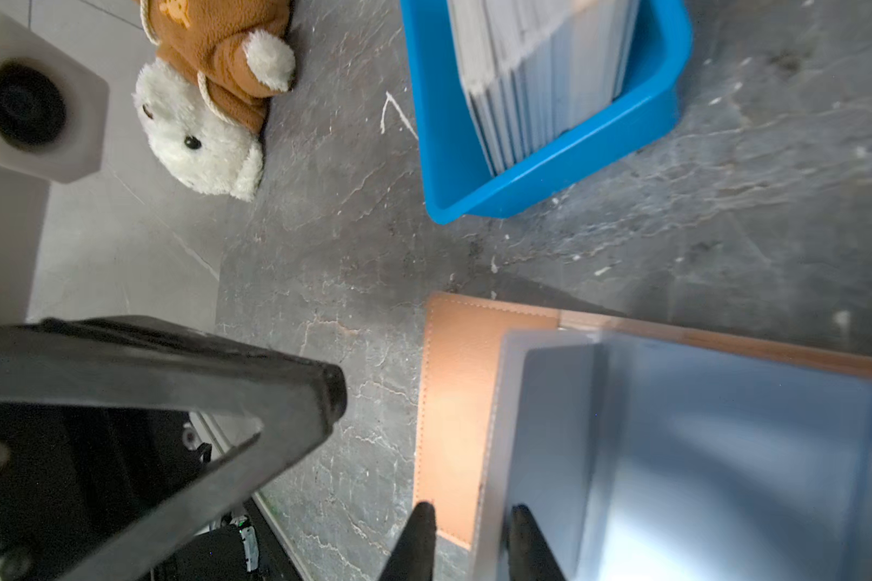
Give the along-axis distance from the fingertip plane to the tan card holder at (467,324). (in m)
Around 0.094 metres forward.

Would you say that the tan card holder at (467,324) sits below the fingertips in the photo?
No.

